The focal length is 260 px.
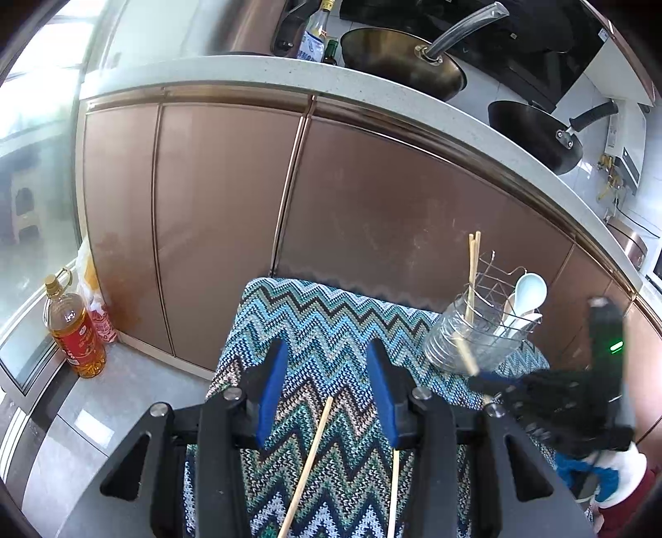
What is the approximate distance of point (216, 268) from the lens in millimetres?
444

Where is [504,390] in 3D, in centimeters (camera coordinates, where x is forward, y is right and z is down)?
(16.3, 15.1, 9.6)

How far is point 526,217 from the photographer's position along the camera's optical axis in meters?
0.334

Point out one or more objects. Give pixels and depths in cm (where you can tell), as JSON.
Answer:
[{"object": "oil bottle", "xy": [77, 335]}, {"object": "chopstick", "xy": [310, 455], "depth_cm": 19.2}]

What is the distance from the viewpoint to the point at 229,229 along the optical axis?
40.0cm

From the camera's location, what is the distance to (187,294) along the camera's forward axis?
485 millimetres

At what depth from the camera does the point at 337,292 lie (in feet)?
1.390

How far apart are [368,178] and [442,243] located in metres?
0.161

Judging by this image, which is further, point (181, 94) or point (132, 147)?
point (132, 147)

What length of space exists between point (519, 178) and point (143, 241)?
0.707 meters

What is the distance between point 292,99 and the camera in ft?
0.936

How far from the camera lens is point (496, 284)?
0.412 metres

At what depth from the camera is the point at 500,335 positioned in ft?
0.955

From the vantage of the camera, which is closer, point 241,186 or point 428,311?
point 241,186

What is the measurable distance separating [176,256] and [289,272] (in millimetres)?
235

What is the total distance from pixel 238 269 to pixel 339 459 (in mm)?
352

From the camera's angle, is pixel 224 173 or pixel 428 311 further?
pixel 428 311

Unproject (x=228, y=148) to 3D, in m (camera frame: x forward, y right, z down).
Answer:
(0.327, -0.150, -0.196)
